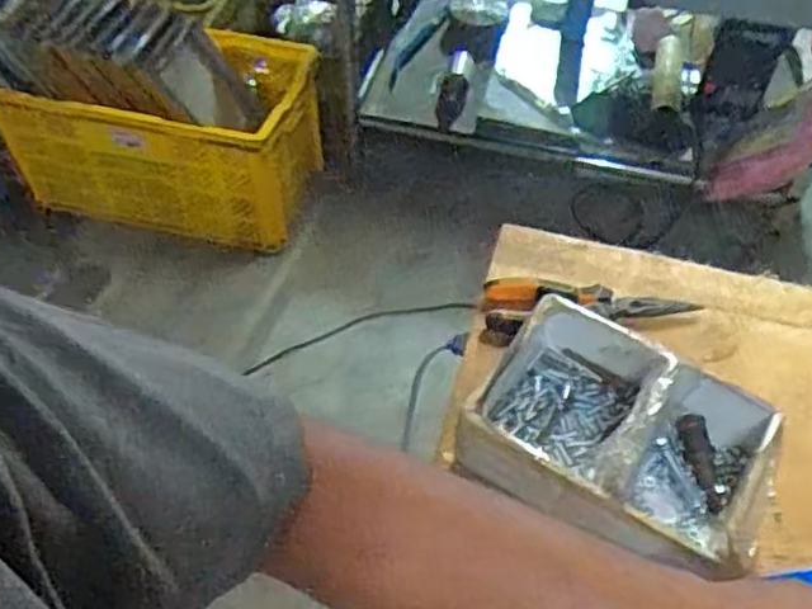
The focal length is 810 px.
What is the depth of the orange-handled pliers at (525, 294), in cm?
77.0
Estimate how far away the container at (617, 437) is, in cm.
65.7
